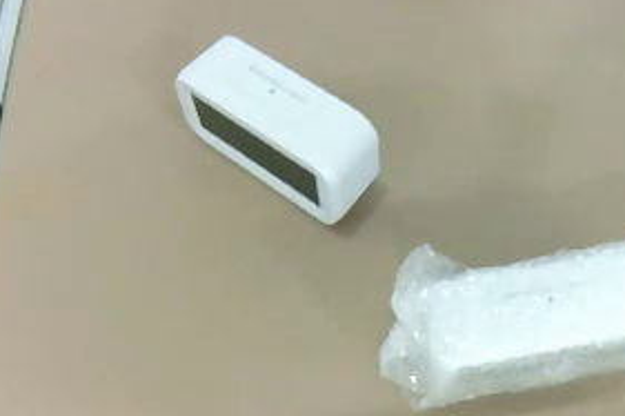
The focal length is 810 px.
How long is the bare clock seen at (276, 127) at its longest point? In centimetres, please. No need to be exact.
My estimate is 14 cm.
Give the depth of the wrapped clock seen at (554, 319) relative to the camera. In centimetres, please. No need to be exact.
Looks like 42 cm.
